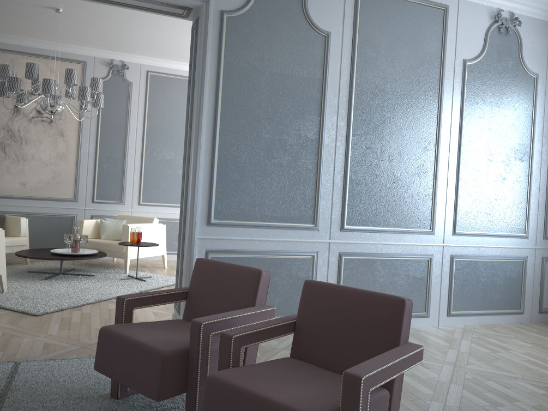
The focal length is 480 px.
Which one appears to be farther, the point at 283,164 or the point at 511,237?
the point at 511,237

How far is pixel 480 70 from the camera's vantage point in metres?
3.98

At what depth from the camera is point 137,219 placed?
608 cm

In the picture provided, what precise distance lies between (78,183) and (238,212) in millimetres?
3809

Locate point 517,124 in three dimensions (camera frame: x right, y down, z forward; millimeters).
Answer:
(2096, -701, 4138)

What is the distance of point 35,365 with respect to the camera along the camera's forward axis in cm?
252

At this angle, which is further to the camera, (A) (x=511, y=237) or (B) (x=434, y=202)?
(A) (x=511, y=237)

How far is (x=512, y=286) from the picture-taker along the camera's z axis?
4179 mm

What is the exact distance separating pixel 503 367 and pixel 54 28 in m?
5.59

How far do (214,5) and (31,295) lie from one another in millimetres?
2796

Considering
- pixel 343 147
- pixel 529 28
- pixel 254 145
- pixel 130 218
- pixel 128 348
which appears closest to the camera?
pixel 128 348

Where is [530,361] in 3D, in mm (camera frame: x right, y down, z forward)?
(1669, 1011, 3151)

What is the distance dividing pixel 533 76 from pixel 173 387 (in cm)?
396

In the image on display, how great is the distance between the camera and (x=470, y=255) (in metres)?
4.02

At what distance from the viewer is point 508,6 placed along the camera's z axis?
4050 millimetres

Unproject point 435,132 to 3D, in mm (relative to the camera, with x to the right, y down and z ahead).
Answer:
(1288, -581, 3843)

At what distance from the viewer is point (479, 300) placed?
4058mm

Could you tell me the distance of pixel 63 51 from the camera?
619cm

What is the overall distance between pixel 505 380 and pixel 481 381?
0.17m

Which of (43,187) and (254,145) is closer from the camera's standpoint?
(254,145)

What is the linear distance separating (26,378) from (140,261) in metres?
4.13

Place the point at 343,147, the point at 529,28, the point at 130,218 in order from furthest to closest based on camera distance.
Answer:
the point at 130,218
the point at 529,28
the point at 343,147

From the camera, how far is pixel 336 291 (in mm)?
1882
